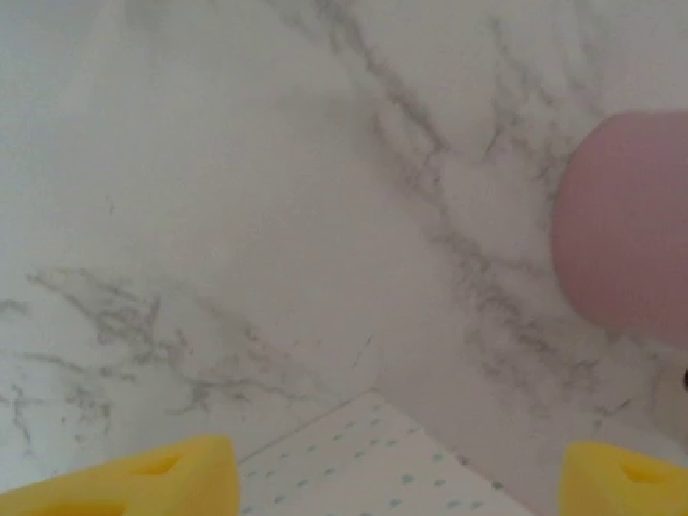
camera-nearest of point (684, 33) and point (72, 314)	point (72, 314)
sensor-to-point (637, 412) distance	12.4 inches
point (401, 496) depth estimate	6.9 inches
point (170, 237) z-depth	7.8 inches
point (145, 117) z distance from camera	7.5 inches
